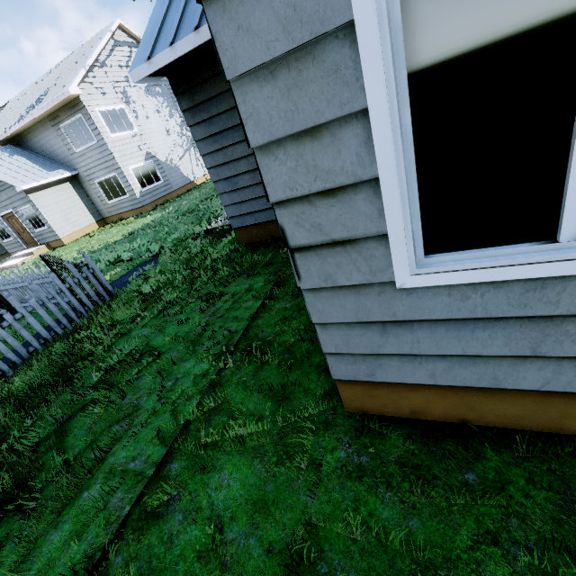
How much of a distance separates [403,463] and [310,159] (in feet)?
6.14

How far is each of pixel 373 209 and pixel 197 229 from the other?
8107 mm

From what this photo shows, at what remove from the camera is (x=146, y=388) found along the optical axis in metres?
3.29

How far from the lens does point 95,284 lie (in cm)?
611

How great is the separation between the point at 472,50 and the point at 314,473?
2.29 metres

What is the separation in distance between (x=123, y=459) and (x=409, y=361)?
256 cm

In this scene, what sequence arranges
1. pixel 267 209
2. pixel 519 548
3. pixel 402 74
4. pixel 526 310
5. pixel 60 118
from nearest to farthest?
pixel 402 74 < pixel 526 310 < pixel 519 548 < pixel 267 209 < pixel 60 118

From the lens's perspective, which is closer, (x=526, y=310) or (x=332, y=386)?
(x=526, y=310)

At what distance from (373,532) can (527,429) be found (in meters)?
1.08

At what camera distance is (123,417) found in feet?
9.86

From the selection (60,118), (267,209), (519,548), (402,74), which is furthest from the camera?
(60,118)

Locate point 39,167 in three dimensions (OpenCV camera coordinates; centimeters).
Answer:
(-1399, -675, 1619)

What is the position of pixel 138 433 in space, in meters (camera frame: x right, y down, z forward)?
(-1.43, 1.38, 2.74)

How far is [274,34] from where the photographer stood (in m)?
1.00

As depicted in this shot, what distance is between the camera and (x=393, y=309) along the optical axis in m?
1.50

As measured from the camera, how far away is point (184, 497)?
209 cm

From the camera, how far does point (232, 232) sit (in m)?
7.34

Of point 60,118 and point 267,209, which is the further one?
point 60,118

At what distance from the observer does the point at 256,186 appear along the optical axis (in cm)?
546

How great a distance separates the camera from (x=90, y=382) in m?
3.80

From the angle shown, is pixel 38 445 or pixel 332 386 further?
pixel 38 445

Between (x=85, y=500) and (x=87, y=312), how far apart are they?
504cm

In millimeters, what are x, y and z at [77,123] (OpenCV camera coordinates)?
(-11122, -8693, 15242)
